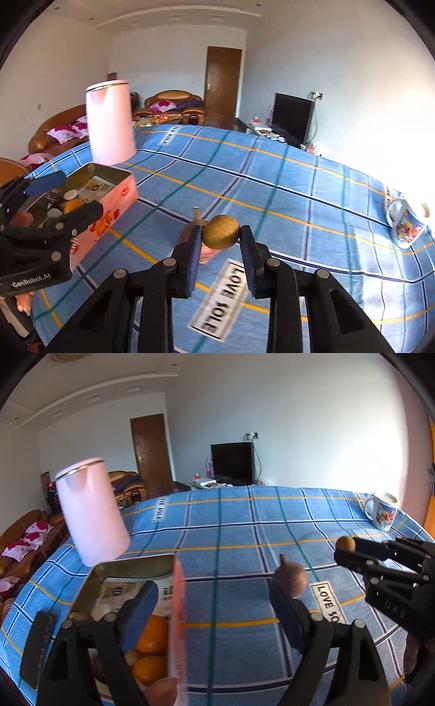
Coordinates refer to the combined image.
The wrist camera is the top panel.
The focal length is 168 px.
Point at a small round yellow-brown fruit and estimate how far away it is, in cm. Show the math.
Location: (221, 231)
Edge pixels: (203, 231), (239, 233)
Span in pixels = √((239 − 203)² + (233 − 231)²) = 36 px
Physical span ≈ 2.4 cm
Distance = focal length × physical span / span in pixels = 168 × 2.4 / 36 = 11.2 cm
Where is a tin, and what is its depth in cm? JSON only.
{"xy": [119, 194], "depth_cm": 22.4}
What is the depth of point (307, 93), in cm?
144.3
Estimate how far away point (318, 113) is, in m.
1.328
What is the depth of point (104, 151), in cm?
34.8
